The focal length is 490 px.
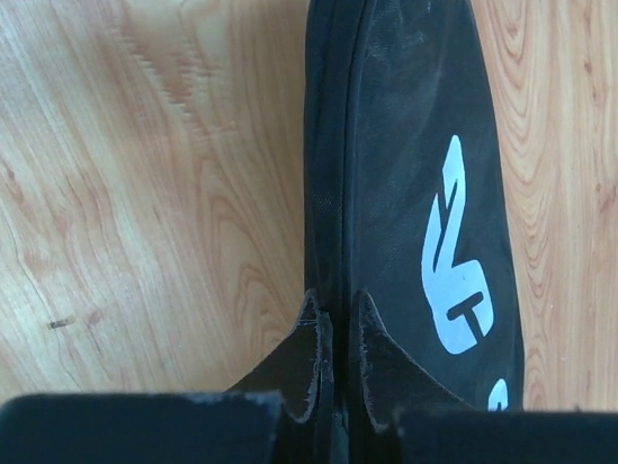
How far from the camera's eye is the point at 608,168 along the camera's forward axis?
0.37m

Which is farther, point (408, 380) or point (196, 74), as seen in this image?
point (196, 74)

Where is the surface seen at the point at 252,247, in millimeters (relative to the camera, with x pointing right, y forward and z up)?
(-30, 268, -8)

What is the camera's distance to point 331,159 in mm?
128

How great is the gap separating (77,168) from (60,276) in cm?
5.2

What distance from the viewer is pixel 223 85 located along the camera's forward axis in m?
0.24

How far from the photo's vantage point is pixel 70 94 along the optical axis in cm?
21.6

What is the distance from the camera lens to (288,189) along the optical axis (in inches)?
10.53

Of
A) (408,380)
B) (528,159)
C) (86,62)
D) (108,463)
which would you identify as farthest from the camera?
(528,159)

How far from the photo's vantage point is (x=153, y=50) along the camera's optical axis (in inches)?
8.77

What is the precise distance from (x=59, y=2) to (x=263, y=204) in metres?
0.12

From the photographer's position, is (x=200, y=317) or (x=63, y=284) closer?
(x=63, y=284)

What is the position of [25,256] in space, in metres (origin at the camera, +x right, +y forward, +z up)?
(-0.127, 0.227, -0.011)

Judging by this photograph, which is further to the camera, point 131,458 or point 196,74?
point 196,74

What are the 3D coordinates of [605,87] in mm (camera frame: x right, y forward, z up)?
(216, 339, 106)

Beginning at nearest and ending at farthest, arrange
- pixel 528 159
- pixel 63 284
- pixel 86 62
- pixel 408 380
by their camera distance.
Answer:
pixel 408 380, pixel 86 62, pixel 63 284, pixel 528 159

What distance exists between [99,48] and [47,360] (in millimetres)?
148

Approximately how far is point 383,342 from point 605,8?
1.105 feet

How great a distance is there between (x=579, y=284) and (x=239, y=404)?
1.414 feet

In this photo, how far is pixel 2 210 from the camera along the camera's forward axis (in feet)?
0.72

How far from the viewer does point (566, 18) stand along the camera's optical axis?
1.010ft

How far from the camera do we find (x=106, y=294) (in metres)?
0.24

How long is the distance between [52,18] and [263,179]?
0.372 ft
